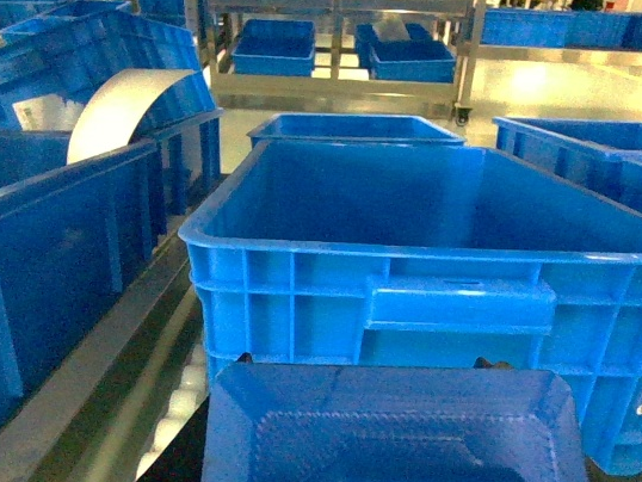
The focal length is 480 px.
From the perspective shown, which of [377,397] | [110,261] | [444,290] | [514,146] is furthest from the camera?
[514,146]

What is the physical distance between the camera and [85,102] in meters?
0.67

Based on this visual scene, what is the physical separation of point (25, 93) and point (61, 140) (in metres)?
0.10

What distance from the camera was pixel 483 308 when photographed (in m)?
0.26

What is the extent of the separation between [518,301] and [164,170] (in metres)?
0.59

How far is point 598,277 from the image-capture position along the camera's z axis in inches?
10.51

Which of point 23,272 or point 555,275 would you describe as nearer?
point 555,275

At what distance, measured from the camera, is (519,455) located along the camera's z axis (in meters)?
0.06

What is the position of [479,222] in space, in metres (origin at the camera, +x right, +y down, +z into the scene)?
(0.214, -0.025, 0.653)

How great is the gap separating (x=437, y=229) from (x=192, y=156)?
1.519ft

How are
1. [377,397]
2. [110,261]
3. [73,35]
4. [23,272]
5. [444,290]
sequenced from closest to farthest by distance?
1. [377,397]
2. [444,290]
3. [23,272]
4. [110,261]
5. [73,35]

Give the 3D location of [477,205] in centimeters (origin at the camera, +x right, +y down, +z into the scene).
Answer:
(21.5, -4.8, 66.3)

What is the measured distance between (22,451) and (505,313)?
0.31 meters

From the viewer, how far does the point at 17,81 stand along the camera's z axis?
0.66m

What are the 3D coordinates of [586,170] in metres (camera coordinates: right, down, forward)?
(0.385, -0.103, 0.699)

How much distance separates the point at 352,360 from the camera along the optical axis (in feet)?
0.95

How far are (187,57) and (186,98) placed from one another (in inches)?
5.24

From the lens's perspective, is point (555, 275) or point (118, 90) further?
point (118, 90)

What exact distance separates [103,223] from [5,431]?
0.775 ft

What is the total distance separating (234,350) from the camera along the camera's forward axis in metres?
0.29

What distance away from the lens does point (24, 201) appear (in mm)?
350

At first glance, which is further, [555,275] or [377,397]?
[555,275]

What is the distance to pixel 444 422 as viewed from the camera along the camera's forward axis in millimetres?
61
